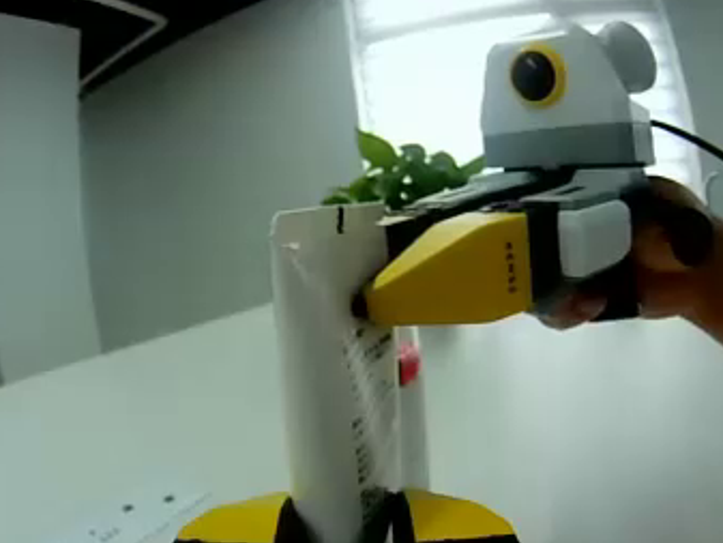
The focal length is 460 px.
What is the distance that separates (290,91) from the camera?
101.36 inches

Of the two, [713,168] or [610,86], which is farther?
[713,168]

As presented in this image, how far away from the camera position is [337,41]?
7.963 feet

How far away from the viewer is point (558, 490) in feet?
0.873

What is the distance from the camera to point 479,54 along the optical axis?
2160 mm

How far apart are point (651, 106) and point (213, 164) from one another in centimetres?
263.3

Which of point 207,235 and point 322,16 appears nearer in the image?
point 322,16

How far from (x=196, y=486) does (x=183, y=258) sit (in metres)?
2.943

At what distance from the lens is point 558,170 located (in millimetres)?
183

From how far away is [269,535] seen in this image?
8.5cm

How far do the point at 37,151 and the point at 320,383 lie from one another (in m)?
2.814

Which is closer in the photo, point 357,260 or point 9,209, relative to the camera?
point 357,260

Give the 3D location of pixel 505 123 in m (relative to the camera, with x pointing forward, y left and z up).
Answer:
(0.196, -0.067, 0.069)

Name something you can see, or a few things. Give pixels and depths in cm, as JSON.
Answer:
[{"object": "green plant", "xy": [402, 174], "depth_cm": 83.8}, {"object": "white skincare tube", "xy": [333, 389], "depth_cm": 9.8}, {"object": "white table", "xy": [702, 475], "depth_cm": 22.9}]

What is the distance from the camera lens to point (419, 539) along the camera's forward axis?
0.269 feet

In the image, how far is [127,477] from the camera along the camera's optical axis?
0.332m

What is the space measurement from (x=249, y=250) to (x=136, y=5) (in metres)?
1.881

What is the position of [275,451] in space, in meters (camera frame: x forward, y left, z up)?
(0.385, 0.077, -0.163)
